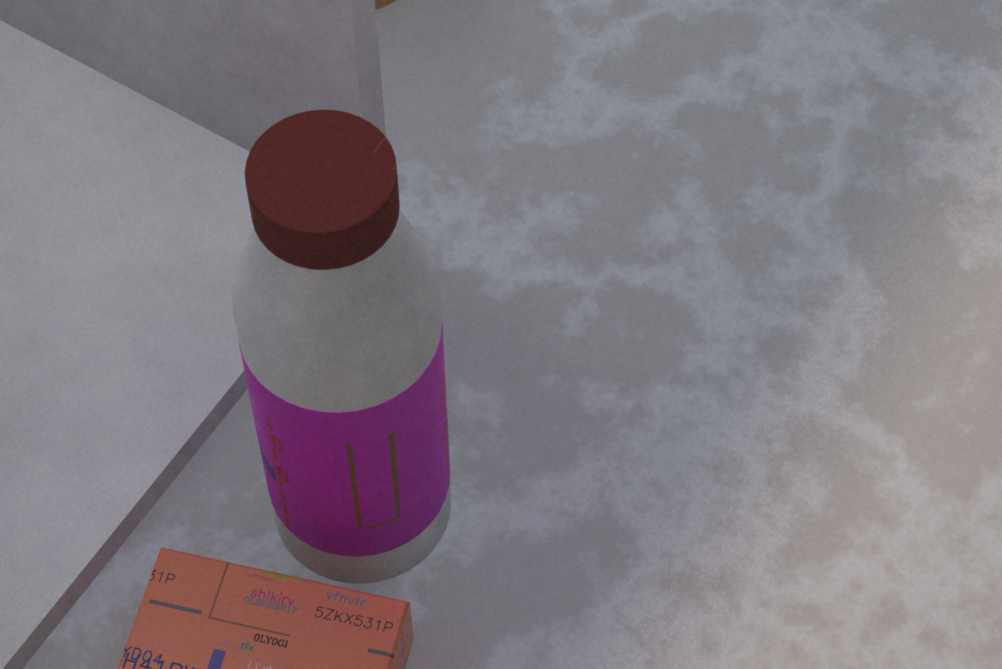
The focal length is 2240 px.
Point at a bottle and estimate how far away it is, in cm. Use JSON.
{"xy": [343, 351], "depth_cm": 46.2}
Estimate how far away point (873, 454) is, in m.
0.568
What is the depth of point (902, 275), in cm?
59.6
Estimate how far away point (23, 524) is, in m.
0.548
